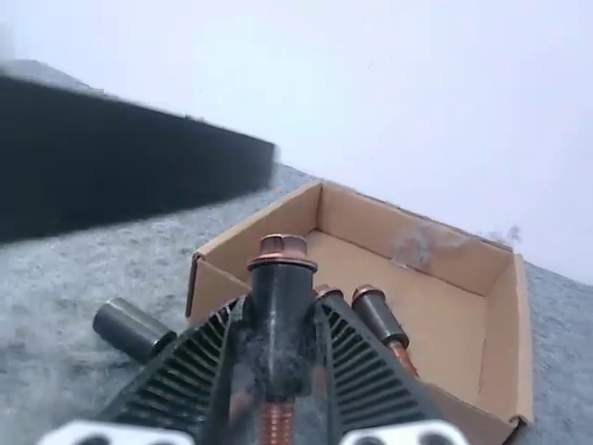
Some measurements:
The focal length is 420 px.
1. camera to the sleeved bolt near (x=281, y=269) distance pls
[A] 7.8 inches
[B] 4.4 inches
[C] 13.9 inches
B
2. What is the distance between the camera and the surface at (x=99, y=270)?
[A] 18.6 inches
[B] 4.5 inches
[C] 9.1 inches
C
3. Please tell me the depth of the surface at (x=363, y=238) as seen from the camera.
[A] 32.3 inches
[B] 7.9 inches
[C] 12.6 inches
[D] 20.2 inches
C
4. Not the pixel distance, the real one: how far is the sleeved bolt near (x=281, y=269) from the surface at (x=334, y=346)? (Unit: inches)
1.0 inches
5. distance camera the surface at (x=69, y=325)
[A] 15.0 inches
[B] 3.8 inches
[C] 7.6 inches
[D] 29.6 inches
C
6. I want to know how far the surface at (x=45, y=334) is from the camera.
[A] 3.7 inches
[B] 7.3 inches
B
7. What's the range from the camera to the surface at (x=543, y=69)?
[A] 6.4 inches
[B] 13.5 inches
B
